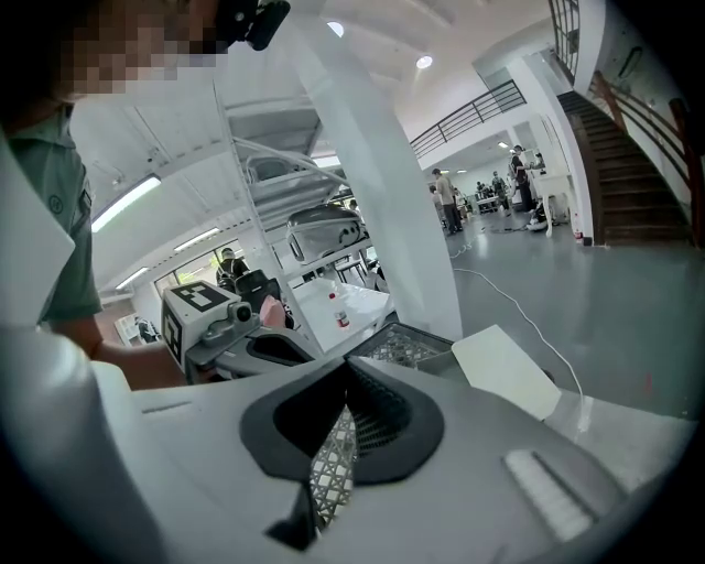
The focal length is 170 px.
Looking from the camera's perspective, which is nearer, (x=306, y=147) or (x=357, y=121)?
(x=357, y=121)

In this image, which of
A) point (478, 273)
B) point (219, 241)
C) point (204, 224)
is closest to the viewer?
point (478, 273)

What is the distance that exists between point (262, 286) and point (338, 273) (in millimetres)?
1183

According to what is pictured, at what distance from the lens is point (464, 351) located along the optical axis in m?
0.357

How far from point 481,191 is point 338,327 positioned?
5.705m

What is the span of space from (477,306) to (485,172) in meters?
5.172

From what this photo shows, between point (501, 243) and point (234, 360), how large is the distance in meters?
2.984

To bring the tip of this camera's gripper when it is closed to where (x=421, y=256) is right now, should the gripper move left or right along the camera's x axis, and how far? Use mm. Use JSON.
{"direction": "right", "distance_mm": 295}

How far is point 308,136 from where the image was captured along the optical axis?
3.263 ft

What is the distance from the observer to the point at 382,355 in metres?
0.592

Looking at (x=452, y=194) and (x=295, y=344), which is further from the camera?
(x=452, y=194)

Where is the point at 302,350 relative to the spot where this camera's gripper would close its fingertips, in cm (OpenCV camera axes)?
(-4.3, 2.5, 5.4)

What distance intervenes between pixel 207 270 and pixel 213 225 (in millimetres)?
1674

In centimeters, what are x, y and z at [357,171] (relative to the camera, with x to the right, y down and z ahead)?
(3.0, -44.5, 64.1)

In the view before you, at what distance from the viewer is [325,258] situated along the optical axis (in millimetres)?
774

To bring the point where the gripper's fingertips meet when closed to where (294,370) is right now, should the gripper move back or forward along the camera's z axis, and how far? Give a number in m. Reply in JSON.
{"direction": "back", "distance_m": 0.025}

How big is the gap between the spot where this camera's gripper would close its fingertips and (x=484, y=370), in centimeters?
38.7

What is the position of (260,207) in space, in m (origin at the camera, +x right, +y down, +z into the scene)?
(-0.534, -0.405, 0.881)

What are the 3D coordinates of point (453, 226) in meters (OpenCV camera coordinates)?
(2.466, -1.184, 3.540)

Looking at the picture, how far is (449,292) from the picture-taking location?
2.406 ft

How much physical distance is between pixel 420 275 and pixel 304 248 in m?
0.538

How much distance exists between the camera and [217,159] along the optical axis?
1.527 metres

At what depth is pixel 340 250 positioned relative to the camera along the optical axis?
80.8 cm

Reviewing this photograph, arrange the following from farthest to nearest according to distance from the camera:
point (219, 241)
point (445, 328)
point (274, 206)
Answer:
point (219, 241)
point (274, 206)
point (445, 328)

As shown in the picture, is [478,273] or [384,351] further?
[478,273]

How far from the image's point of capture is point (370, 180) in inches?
23.67

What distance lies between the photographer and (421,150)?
16.068 feet
